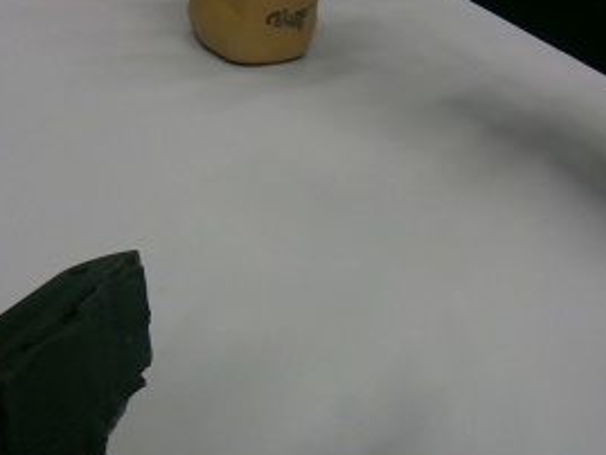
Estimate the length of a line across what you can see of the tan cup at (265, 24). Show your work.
True size: about 7.9 cm
Opposite edges: (192, 24), (314, 24)
Size in the image = 314 - 192 = 122 px
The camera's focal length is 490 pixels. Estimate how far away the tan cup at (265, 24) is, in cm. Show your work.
Distance = focal length * true size / size in the image = 490 * 7.9 / 122 = 31.7 cm
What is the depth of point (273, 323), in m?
0.188
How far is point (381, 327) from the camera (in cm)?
20.1
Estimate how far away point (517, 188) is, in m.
0.308
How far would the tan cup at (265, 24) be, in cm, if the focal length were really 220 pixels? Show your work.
Distance = focal length * true size / size in the image = 220 * 7.9 / 122 = 14.2 cm
